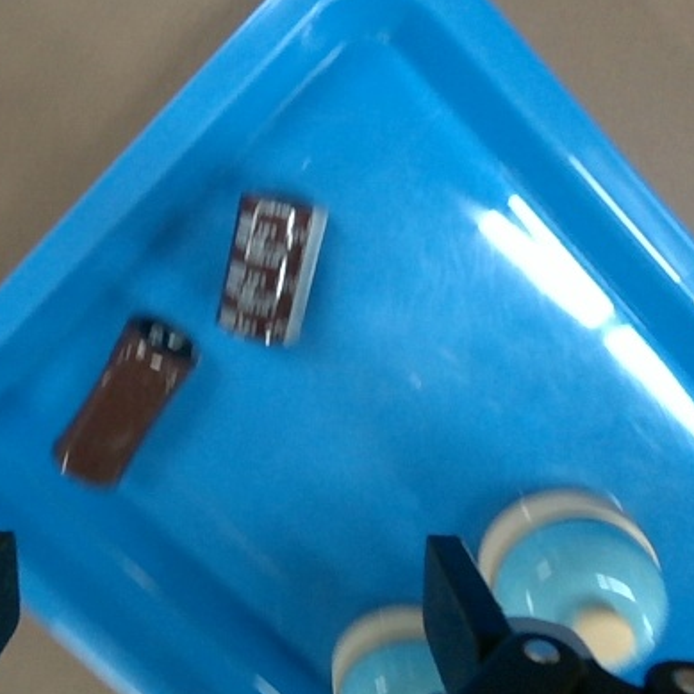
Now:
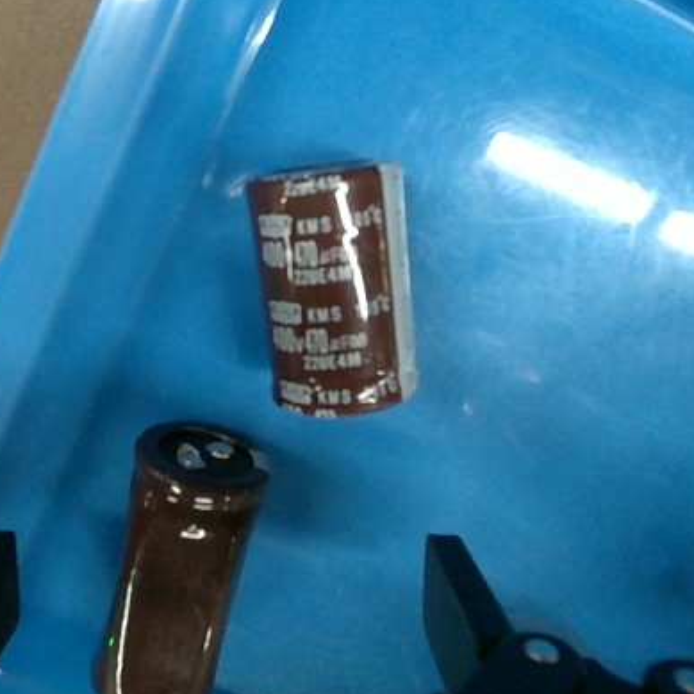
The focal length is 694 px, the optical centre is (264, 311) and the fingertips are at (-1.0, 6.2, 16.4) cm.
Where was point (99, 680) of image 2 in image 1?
[58, 446]
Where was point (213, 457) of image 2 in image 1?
[169, 344]
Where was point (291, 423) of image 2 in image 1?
[221, 342]
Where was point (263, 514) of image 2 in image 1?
[186, 385]
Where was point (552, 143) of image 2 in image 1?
[424, 233]
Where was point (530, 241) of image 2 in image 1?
[394, 285]
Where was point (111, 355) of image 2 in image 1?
[123, 272]
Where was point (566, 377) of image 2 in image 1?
[392, 368]
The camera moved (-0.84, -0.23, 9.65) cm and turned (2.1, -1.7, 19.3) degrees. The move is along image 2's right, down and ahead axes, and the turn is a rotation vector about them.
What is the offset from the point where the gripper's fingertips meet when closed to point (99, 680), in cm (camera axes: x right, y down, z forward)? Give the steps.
Same point in image 1: (58, 446)
Lens distortion: small
Without the rotation = (58, 446) rotated by (-2.1, 1.7, -19.3) degrees = (138, 528)
Disparity in y = 528 − 680 = -152 px
Pixels from centre = 528 − 311 = 217 px
Depth = (focal length × move down − pixels from centre × move ahead) ÷ disparity = (694 × (-0.23) − 217 × 9.65) ÷ (-152) = (-159.62 − 2094.05) ÷ (-152) = -2253.67 ÷ (-152) = 14.8 cm
Right of the camera ≈ -3.6 cm
Down from the camera ≈ 8.0 cm
From the fingertips = (right, down, depth) − fingertips = (-3.6, 8.0, 14.8) − (-1.0, 6.2, 16.4) = (-2.6, 1.8, -1.6) cm
If I closed now, would that point be between the fingertips? maybe
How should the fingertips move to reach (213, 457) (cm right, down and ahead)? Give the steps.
Same point in image 1: (169, 344)
Lens distortion: small
Without the rotation = (169, 344) rotated by (-2.1, 1.7, -19.3) degrees = (210, 395)
Disparity in y = 395 − 457 = -62 px
Pixels from centre = 395 − 311 = 84 px
Depth = (focal length × move down − pixels from centre × move ahead) ÷ disparity = (694 × (-0.23) − 84 × 9.65) ÷ (-62) = (-159.62 − 810.6) ÷ (-62) = -970.22 ÷ (-62) = 15.6 cm
Right of the camera = (x − centre x) × depth ÷ focal length = (213 − 264) × 15.6 ÷ 694 = -1.1 cm
Down from the camera = (y − centre y) × depth ÷ focal length = (457 − 311) × 15.6 ÷ 694 = 3.3 cm
From the fingertips = (right, down, depth) − fingertips = (-1.1, 3.3, 15.6) − (-1.0, 6.2, 16.4) = (-0.1, -2.9, -0.8) cm
If I closed now, would that point be between the fingertips? no
